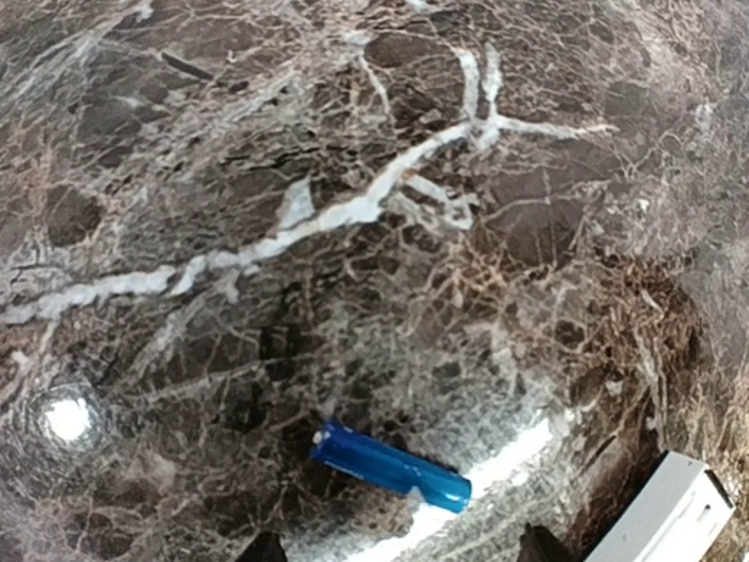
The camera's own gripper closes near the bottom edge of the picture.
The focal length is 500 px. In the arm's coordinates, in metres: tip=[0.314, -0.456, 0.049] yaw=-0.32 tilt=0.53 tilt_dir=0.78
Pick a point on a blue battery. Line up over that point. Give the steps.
Blue battery: pixel (355, 454)
Going straight down, the gripper lands at: (372, 502)
Offset right in the picture ≈ -0.005 m
Offset up in the picture ≈ 0.016 m
Picture right, in the arm's axes = (cos(yaw), sin(yaw)) = (cos(-0.32), sin(-0.32)) = (0.949, -0.315)
Picture up, in the arm's axes = (-sin(yaw), cos(yaw)) = (0.315, 0.949)
Move = offset right × picture right + offset up × picture up = -0.005 × (0.949, -0.315) + 0.016 × (0.315, 0.949) = (0.000, 0.017) m
New position = tip + move = (0.314, -0.456) + (0.000, 0.017) = (0.314, -0.439) m
Distance to move = √(0.000² + 0.017²) = 0.017 m
Lined up before moving (within 0.02 m)? 0.017 < 0.02, so yes
